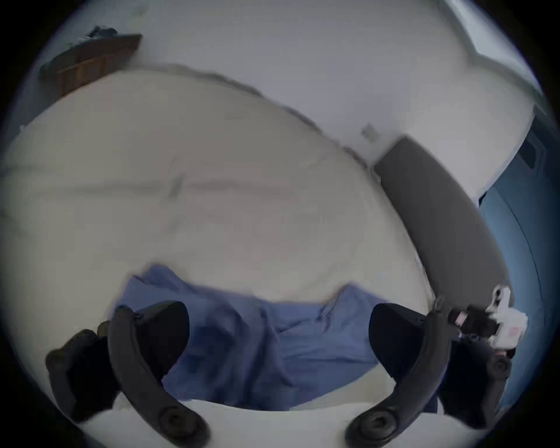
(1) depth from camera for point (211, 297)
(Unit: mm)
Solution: Close to 168 millimeters.
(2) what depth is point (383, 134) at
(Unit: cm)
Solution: Roughly 110.6 centimeters from the viewpoint.
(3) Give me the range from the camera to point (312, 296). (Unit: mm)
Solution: The depth is 250 millimeters.
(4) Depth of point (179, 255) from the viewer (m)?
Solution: Depth: 0.174 meters.
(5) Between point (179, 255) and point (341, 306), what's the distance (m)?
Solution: About 0.278 meters apart.
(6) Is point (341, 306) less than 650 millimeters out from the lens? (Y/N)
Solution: Y.
